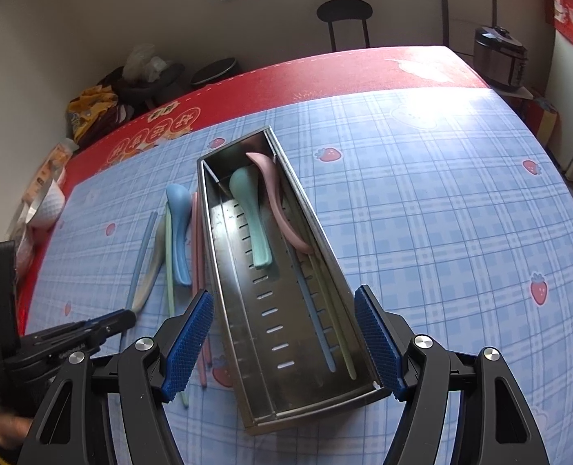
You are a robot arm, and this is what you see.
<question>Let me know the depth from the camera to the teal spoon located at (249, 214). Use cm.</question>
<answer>It's about 25.8 centimetres away.</answer>
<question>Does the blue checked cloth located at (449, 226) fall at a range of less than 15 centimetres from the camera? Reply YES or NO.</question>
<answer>NO</answer>
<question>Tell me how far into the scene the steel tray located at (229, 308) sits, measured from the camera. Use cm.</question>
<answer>Depth: 18.6 centimetres.</answer>
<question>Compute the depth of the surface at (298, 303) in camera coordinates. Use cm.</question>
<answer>About 20.4 centimetres.</answer>
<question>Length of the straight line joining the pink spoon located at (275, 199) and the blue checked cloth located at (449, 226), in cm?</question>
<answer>Roughly 16.8 centimetres.</answer>
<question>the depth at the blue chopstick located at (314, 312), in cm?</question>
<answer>I'd say 19.4 centimetres.</answer>
